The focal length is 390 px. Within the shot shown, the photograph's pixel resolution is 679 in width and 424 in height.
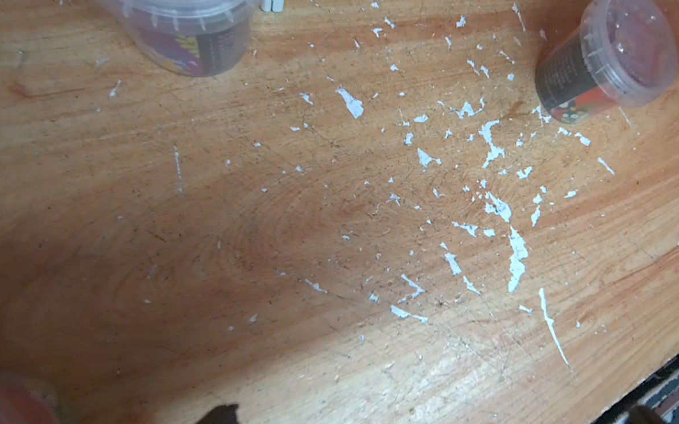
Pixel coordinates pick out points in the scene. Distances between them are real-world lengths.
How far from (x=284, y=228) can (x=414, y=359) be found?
98 millimetres

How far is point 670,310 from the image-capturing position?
10.02 inches

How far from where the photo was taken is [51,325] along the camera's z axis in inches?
7.41

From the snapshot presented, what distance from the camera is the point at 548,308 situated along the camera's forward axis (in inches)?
9.20

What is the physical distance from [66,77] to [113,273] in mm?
85

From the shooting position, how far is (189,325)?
19.6 centimetres

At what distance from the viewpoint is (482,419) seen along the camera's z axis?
214 mm

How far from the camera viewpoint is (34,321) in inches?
7.38

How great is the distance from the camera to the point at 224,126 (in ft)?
0.697

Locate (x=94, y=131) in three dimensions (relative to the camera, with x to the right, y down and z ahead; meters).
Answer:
(-0.105, -0.034, 0.202)

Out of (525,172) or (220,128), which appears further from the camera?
(525,172)

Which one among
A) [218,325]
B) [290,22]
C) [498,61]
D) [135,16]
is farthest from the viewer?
[498,61]

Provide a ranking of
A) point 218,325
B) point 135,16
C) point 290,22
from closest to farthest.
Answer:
point 135,16 → point 218,325 → point 290,22

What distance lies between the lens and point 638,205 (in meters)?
0.263

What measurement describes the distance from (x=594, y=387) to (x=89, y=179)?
30.6 cm

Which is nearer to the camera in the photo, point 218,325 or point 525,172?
point 218,325

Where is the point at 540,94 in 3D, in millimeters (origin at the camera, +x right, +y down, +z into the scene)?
(148, -81, 256)

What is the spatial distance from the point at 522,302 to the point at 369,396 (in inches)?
4.33

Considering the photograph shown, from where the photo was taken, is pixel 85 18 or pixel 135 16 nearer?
pixel 135 16

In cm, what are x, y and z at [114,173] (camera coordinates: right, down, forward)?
(-9.6, -1.7, 20.0)

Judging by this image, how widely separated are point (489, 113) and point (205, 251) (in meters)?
0.188

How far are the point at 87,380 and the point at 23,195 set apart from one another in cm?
7.6

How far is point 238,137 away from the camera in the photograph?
21.3 cm
